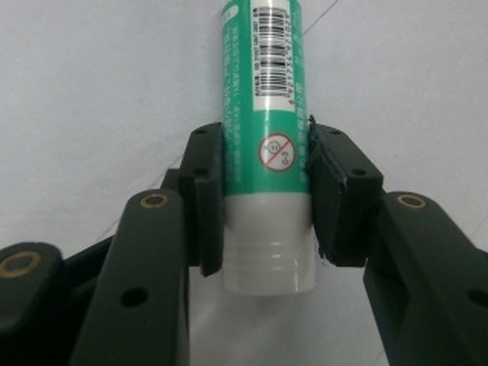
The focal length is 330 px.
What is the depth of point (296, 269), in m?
0.080
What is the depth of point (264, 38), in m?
0.085
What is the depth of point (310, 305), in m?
0.107
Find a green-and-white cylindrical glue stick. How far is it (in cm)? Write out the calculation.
Location: (267, 266)
Opposite edges: (226, 147), (305, 147)
Size in the image = 305 - 226 = 79 px
Physical size ≈ 2.0 cm
Depth = focal length · physical size / size in the image = 330 · 2.0 / 79 = 8.4 cm
